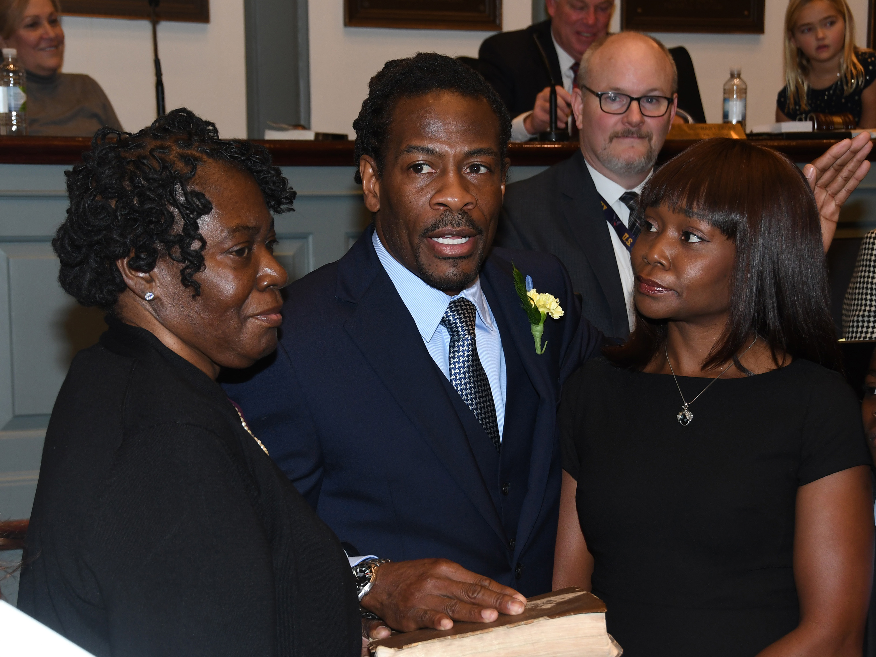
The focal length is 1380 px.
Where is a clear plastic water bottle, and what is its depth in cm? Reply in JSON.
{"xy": [11, 94], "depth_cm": 305.6}
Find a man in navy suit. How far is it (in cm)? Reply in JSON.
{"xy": [425, 366], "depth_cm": 195.2}
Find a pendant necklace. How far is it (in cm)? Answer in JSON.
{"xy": [687, 411], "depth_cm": 190.7}
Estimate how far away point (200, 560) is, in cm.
149.6
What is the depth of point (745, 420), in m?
1.88
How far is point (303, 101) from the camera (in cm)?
451.3
